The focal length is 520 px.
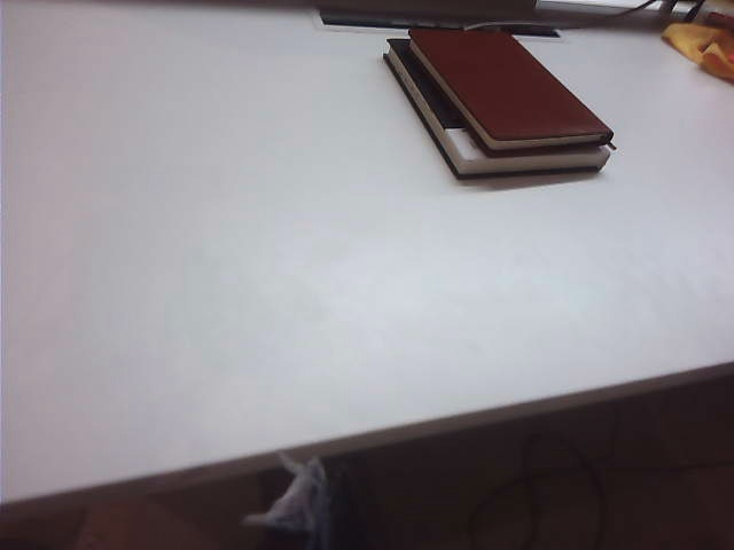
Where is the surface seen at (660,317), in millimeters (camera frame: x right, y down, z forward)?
(233, 34, 431)

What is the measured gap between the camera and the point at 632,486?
112.9 centimetres

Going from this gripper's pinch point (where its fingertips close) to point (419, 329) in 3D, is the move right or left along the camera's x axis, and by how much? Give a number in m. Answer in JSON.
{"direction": "right", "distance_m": 0.040}

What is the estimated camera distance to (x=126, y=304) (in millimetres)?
349

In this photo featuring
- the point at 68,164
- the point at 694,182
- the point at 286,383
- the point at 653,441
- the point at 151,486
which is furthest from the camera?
the point at 653,441

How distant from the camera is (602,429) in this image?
121.2cm

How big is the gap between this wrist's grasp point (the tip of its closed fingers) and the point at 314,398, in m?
0.237

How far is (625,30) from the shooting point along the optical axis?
0.871 meters

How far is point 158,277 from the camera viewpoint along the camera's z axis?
0.368 meters

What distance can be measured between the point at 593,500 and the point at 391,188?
0.930 metres

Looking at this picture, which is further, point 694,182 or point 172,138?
point 694,182

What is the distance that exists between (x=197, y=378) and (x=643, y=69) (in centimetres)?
77.4

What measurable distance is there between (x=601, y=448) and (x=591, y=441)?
0.97 inches

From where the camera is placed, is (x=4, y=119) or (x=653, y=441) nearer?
(x=4, y=119)

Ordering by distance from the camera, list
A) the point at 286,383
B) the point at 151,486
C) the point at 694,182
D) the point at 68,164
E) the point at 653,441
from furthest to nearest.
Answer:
1. the point at 653,441
2. the point at 694,182
3. the point at 68,164
4. the point at 286,383
5. the point at 151,486

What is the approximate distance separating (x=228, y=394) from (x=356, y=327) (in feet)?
0.322

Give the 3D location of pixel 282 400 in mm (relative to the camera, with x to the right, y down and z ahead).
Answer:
(-58, 77, 322)

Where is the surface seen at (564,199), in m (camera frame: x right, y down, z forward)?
(0.187, -0.076, 0.520)

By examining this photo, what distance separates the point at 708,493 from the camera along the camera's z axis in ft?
3.776

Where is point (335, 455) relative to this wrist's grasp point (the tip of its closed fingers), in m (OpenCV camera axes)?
(-0.016, 0.071, 0.221)

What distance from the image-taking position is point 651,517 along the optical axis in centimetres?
109.2

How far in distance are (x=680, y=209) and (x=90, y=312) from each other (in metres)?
0.551

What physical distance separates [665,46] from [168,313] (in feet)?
2.917

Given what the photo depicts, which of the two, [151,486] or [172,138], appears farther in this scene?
[172,138]

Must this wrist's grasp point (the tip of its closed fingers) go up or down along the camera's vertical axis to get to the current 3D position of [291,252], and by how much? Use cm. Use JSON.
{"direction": "up", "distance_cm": 5.7}

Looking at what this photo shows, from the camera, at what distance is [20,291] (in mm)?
341

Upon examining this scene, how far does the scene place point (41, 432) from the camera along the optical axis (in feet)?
0.933
